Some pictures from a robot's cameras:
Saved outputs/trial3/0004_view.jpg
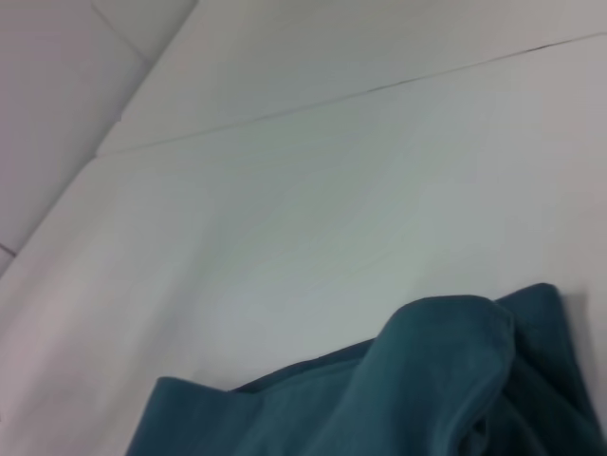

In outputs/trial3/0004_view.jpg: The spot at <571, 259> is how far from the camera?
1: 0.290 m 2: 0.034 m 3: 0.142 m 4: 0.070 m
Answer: 1
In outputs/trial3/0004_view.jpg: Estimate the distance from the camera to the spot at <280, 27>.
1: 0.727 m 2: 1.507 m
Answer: 1
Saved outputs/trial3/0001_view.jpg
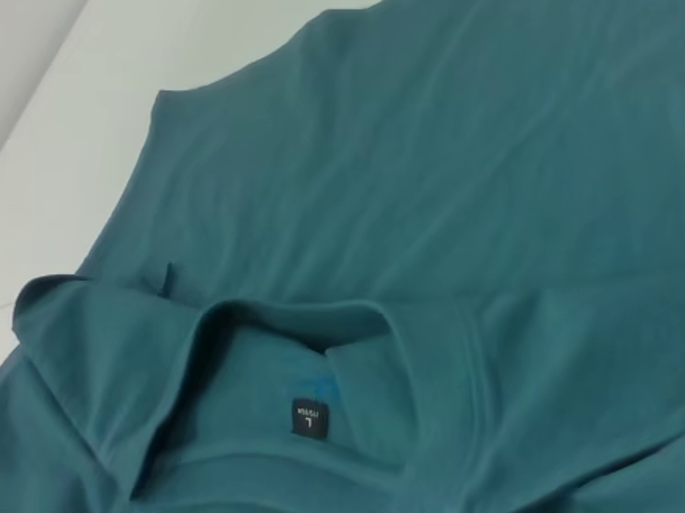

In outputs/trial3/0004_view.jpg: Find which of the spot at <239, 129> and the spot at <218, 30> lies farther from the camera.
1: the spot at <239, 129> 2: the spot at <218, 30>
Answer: 2
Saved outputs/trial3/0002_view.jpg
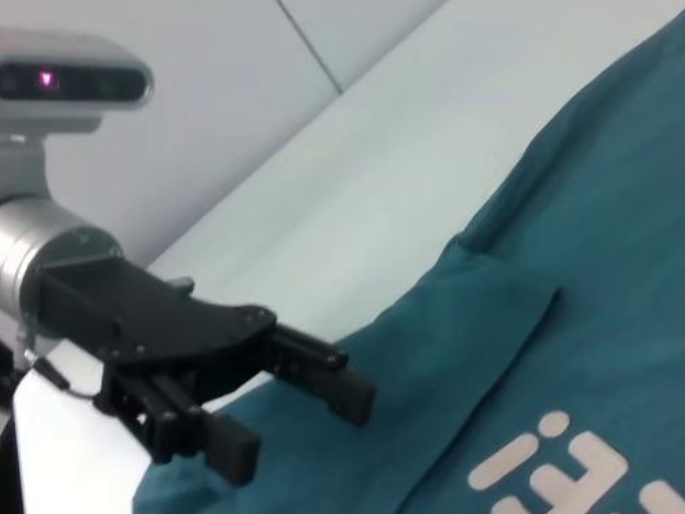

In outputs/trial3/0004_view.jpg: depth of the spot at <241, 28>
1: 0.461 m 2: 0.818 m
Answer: 2
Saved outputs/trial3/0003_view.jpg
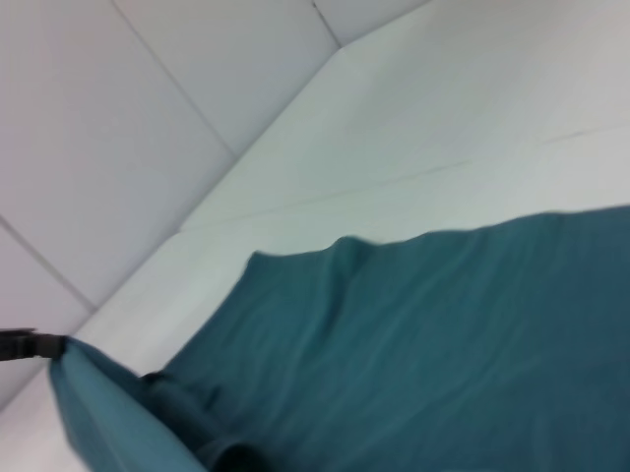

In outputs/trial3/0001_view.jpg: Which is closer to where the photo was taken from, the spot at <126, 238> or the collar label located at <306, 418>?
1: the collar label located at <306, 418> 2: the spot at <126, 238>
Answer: 1
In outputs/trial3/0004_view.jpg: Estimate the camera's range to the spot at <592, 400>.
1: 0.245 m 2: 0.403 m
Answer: 1
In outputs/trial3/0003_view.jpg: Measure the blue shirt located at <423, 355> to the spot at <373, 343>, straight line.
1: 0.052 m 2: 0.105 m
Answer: 1
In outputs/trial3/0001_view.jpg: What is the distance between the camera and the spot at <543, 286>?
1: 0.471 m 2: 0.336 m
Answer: 2
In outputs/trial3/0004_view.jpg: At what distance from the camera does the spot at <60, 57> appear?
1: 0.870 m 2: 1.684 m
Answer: 1
